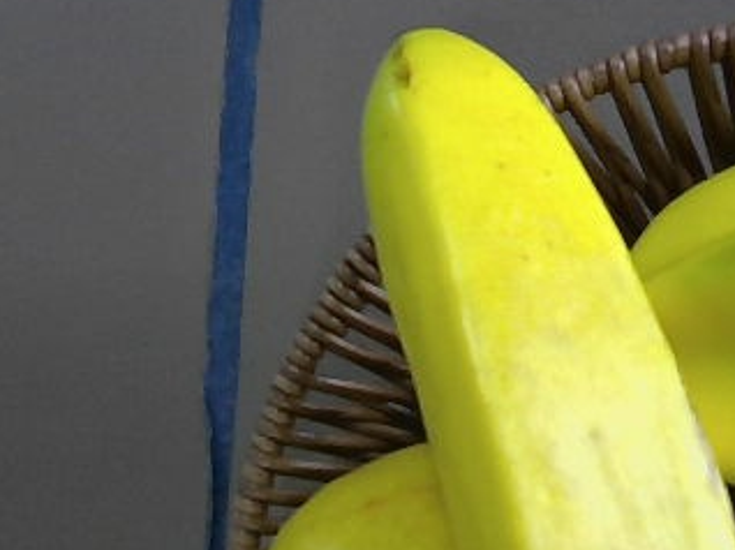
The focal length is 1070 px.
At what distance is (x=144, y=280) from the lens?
291 mm

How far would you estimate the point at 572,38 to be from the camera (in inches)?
9.99

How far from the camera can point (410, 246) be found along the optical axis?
0.171m

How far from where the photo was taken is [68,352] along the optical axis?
0.976ft

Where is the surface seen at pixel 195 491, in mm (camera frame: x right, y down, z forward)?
(-43, 55, 278)

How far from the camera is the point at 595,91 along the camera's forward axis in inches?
8.07

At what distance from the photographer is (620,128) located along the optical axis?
21.3 cm

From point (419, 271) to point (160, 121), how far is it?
14.8cm

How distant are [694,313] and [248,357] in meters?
0.138

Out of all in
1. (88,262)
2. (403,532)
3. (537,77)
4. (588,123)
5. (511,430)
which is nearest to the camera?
(511,430)

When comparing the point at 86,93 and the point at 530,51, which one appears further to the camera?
the point at 86,93

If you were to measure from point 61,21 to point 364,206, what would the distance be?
0.110 m

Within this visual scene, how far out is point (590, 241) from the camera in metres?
0.162

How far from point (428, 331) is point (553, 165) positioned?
0.034 meters

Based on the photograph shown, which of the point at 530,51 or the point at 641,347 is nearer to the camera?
the point at 641,347

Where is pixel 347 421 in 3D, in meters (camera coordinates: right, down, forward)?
(-0.004, 0.031, 0.229)

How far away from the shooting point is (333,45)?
0.278m

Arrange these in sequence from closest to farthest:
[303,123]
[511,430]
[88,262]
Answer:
[511,430] → [303,123] → [88,262]

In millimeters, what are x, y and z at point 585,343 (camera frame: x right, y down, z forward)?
(32, 10, 153)

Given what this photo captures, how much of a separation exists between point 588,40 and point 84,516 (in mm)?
178

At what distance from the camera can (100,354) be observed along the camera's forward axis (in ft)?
0.964

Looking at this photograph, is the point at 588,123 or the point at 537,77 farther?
the point at 537,77
